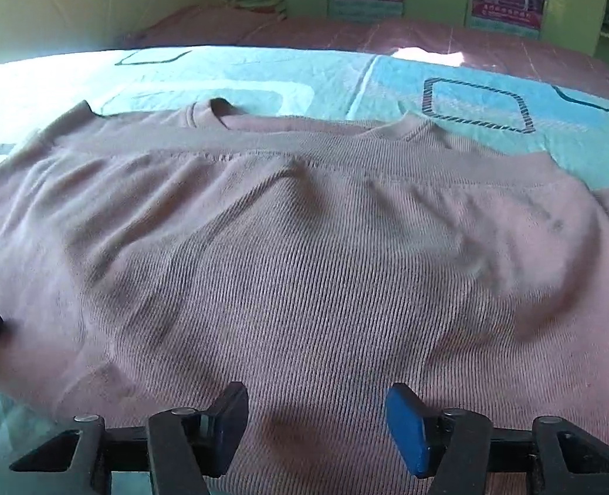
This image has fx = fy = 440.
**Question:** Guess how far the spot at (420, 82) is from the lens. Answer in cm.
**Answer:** 42.3 cm.

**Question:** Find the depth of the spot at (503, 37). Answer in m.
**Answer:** 1.526 m.

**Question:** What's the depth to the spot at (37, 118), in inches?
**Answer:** 16.7 in.

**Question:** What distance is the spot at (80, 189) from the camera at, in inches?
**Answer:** 10.9 in.

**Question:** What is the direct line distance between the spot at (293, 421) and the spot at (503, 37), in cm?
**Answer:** 185.3 cm.

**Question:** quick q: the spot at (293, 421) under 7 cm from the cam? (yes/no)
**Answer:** No.

